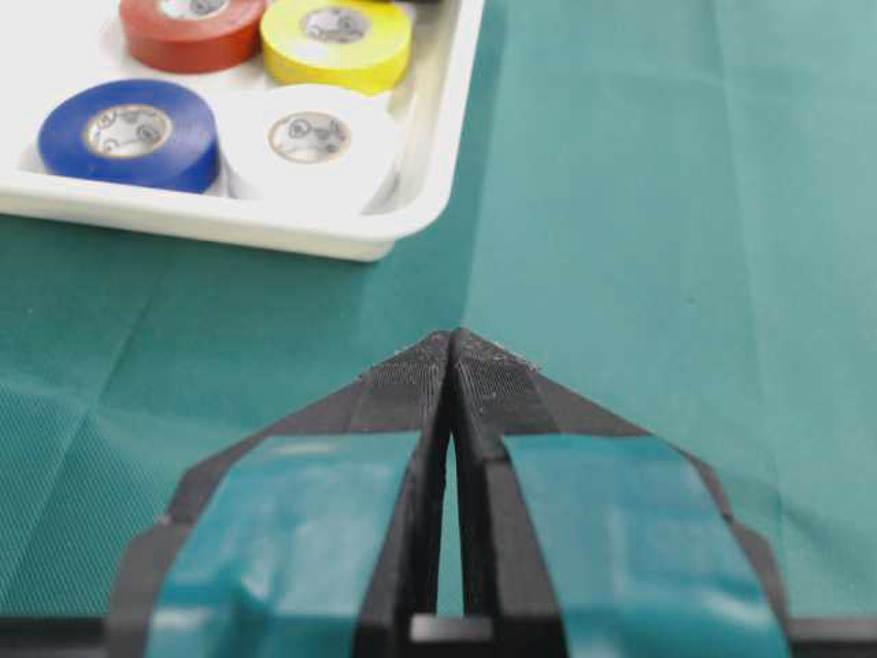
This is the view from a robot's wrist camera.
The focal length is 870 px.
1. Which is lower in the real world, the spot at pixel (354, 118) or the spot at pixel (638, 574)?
the spot at pixel (354, 118)
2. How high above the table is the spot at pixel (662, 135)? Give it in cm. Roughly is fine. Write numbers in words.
zero centimetres
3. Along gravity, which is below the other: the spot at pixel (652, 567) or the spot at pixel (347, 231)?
the spot at pixel (347, 231)
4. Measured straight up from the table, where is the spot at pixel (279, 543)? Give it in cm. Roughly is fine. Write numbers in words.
seventeen centimetres
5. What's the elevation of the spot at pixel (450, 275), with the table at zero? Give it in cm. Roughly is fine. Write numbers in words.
zero centimetres
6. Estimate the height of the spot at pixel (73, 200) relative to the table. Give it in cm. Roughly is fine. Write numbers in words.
three centimetres
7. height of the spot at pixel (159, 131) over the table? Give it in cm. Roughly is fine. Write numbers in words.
two centimetres
